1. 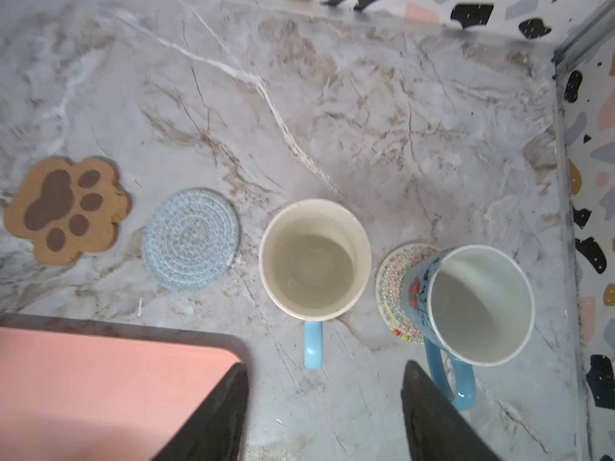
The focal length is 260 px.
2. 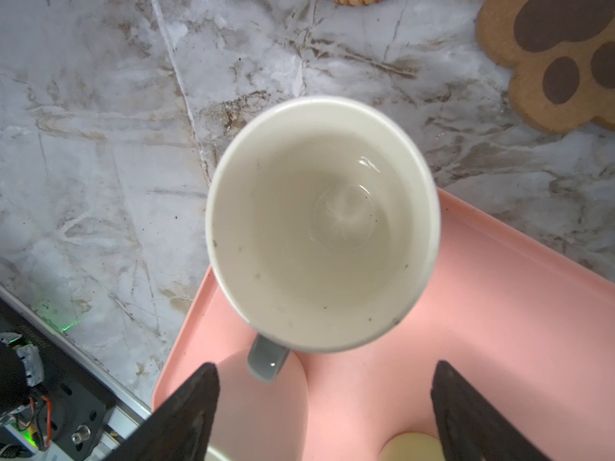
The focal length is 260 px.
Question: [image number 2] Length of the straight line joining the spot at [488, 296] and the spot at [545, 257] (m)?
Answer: roughly 0.040 metres

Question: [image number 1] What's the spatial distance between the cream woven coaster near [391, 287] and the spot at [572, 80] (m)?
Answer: roughly 0.437 metres

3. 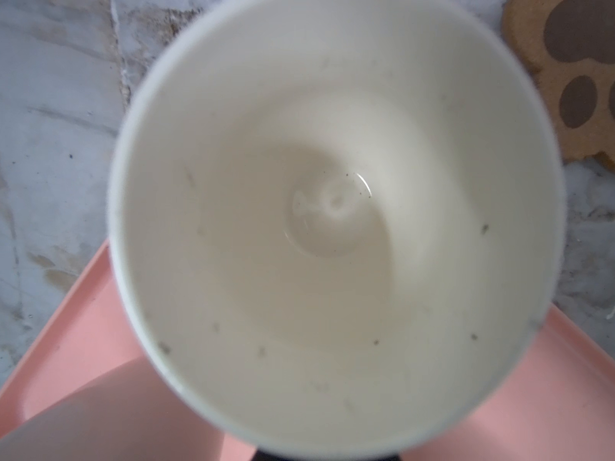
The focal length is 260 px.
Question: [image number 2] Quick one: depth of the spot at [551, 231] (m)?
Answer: roughly 0.156 metres

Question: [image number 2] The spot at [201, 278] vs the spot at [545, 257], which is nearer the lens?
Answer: the spot at [545, 257]

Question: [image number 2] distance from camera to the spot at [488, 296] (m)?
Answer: roughly 0.166 metres

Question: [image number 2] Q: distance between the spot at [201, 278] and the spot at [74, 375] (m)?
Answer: roughly 0.151 metres

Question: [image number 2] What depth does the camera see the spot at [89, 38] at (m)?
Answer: roughly 0.233 metres

